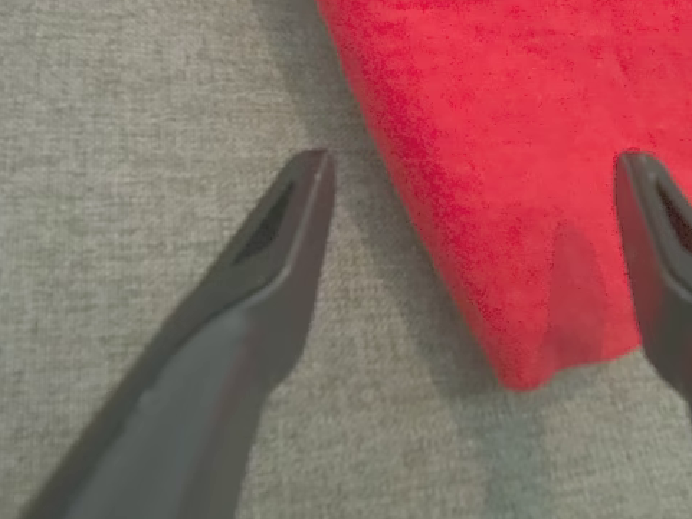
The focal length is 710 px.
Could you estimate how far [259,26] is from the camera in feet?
0.47

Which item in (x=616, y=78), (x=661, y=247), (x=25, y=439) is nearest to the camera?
(x=661, y=247)

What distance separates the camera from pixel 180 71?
5.25 inches

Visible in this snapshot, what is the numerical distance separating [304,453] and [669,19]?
10.5 cm

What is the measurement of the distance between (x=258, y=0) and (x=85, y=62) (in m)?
0.04

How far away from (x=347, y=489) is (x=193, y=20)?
0.09 m

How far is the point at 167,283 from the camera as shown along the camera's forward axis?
0.12m

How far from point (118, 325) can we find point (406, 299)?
0.152 ft

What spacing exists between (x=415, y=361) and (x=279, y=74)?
6.1 cm

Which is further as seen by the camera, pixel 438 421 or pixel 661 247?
pixel 438 421

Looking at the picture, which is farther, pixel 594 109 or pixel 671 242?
pixel 594 109

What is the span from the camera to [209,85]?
13.4 centimetres

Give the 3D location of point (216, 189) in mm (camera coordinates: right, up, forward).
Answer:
(-22, 13, 127)

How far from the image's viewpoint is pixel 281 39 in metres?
0.14

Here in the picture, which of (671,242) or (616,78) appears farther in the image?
(616,78)

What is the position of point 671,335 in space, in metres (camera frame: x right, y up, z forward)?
(0.038, -0.009, 0.081)

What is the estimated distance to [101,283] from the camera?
0.12m

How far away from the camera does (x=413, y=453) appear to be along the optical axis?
118 millimetres

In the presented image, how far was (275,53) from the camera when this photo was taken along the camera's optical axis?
5.53 inches

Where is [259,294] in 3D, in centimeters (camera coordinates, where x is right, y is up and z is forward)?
(-1.0, -0.4, 8.5)

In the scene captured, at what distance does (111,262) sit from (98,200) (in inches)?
0.43

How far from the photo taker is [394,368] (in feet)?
0.40

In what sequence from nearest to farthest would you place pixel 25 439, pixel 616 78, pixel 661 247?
pixel 661 247 → pixel 25 439 → pixel 616 78
